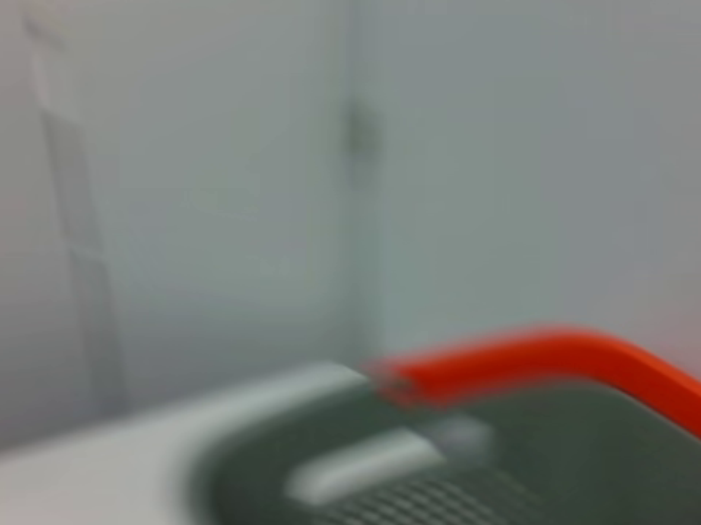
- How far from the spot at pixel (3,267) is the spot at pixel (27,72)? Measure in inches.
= 6.4
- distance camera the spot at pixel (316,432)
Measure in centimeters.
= 40.6
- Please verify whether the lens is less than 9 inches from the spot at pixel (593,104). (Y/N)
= N
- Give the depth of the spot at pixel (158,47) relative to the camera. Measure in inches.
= 27.6
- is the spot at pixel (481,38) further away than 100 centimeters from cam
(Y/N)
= N
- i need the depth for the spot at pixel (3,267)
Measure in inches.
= 28.5
